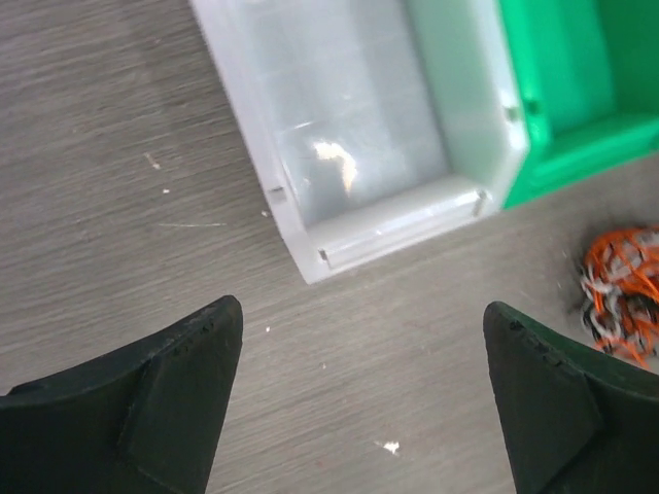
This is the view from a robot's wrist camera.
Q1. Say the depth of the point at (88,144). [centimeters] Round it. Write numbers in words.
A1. Twenty-five centimetres

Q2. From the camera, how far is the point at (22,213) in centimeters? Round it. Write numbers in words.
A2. Twenty-five centimetres

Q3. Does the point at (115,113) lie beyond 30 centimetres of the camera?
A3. No

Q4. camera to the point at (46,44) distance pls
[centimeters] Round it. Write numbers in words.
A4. Twenty-four centimetres

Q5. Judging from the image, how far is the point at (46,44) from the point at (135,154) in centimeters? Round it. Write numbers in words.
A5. Seven centimetres

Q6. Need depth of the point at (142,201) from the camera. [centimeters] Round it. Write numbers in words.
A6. Twenty-six centimetres

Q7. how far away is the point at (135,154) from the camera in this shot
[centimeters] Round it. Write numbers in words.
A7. Twenty-five centimetres

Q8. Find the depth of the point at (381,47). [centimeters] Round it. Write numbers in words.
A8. Twenty-five centimetres

